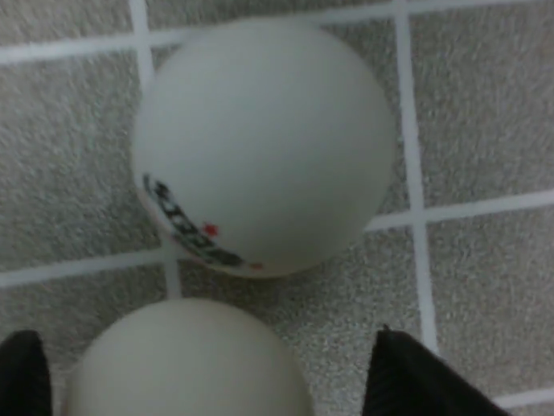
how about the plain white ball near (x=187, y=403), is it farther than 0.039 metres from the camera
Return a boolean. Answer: true
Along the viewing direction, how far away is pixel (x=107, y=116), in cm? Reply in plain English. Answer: In this image, the depth of pixel (x=107, y=116) is roughly 12.6 centimetres.
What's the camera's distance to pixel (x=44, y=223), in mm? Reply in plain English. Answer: Pixel (x=44, y=223) is at a depth of 125 millimetres.
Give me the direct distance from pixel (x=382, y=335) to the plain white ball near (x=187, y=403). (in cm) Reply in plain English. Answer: The distance from pixel (x=382, y=335) to the plain white ball near (x=187, y=403) is 3.8 centimetres.
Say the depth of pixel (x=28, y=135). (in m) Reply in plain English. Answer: The range from the camera to pixel (x=28, y=135) is 0.123 metres.
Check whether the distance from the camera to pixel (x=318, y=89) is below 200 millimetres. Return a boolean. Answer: true
